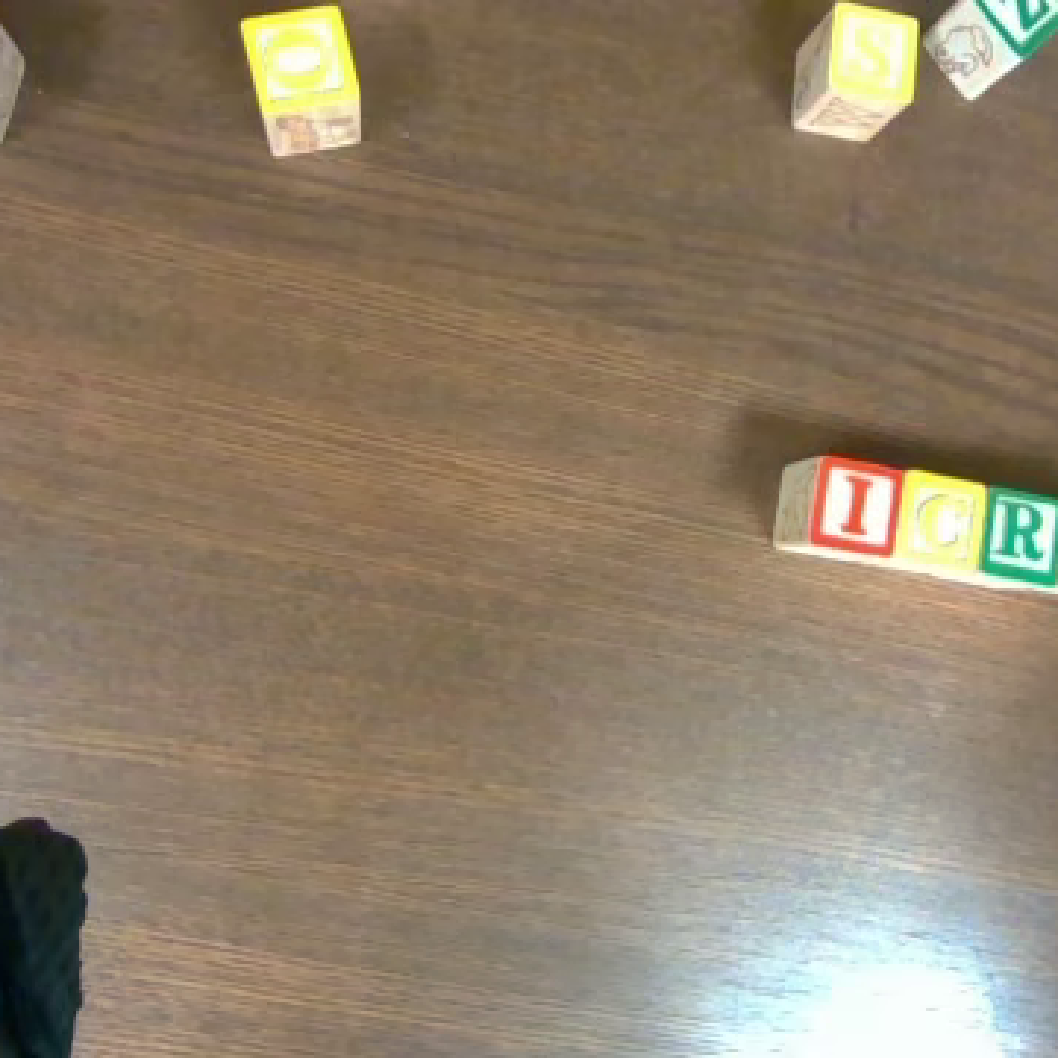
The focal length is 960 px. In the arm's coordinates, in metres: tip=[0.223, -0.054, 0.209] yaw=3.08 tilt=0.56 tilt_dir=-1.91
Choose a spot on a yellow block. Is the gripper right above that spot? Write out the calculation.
Yellow block: pixel (944, 501)
Going straight down, the gripper lands at: (430, 684)
Error right in the picture ≈ 0.166 m
Error up in the picture ≈ 0.061 m
Picture right, in the arm's axes = (cos(yaw), sin(yaw)) = (cos(3.08), sin(3.08)) = (-0.998, 0.062)
Picture up, in the arm's axes = (-sin(yaw), cos(yaw)) = (-0.062, -0.998)
Move = error right · picture right + error up · picture up = 0.166 · (-0.998, 0.062) + 0.061 · (-0.062, -0.998) = (-0.169, -0.051) m
New position = tip + move = (0.223, -0.054) + (-0.169, -0.051) = (0.054, -0.105) m
Length of the move = √((-0.169)² + (-0.051)²) = 0.177 m
Lined up (within 0.02 m)? 0.177 ≥ 0.02, so no
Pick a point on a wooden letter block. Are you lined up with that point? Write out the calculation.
Wooden letter block: pixel (853, 92)
Going straight down, the gripper lands at: (430, 684)
Error right in the picture ≈ 0.134 m
Error up in the picture ≈ 0.198 m
Picture right, in the arm's axes = (cos(yaw), sin(yaw)) = (cos(3.08), sin(3.08)) = (-0.998, 0.062)
Picture up, in the arm's axes = (-sin(yaw), cos(yaw)) = (-0.062, -0.998)
Move = error right · picture right + error up · picture up = 0.134 · (-0.998, 0.062) + 0.198 · (-0.062, -0.998) = (-0.146, -0.189) m
New position = tip + move = (0.223, -0.054) + (-0.146, -0.189) = (0.077, -0.243) m
Length of the move = √((-0.146)² + (-0.189)²) = 0.239 m
Lined up (within 0.02 m)? 0.239 ≥ 0.02, so no
